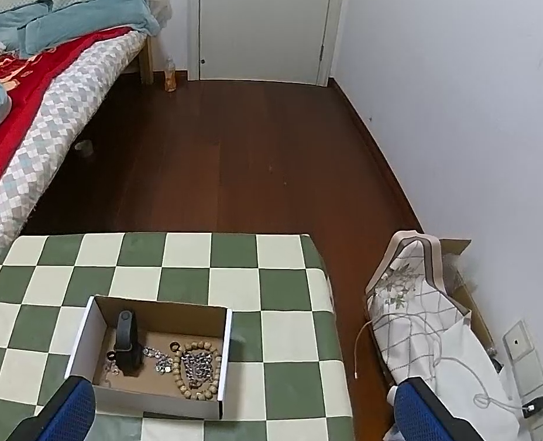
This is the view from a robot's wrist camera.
**Estimate how far from the lens the spot at pixel column 59, row 44 is.**
About 1.421 meters

**How far into the scene is the dark smartwatch near column 127, row 340, counting from the camera?**
About 0.391 meters

**What's the straight distance from the shallow white cardboard box near column 83, row 332 over to the spot at pixel column 445, row 340?**
About 0.775 meters

**Quick check: how far is the dark smartwatch near column 127, row 340 from the spot at pixel column 195, row 23?**
About 2.137 meters

**How far into the scene is the shallow white cardboard box near column 83, row 332, counting from the camera?**
About 0.369 meters

**What distance separates the spot at pixel column 445, row 340 from the camera?**
About 0.767 meters

**Which one is closer to the lens, the spot at pixel column 210, row 72 or the spot at pixel column 158, row 19, in this image?**
The spot at pixel column 158, row 19

